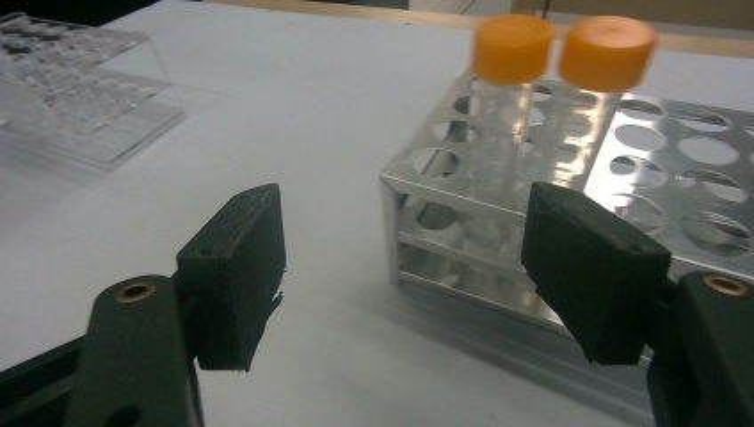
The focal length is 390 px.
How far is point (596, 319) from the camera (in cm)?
7.8
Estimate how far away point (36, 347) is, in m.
0.191
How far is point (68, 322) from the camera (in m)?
0.200
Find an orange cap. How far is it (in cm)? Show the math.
Pixel: (610, 41)
Edges: (566, 44), (646, 62)
Apparent span = √((646 - 566)² + (62 - 44)²) = 82 px
Physical span ≈ 1.9 cm
Distance from the camera = focal length × physical span / apparent span = 390 × 1.9 / 82 = 9.0 cm
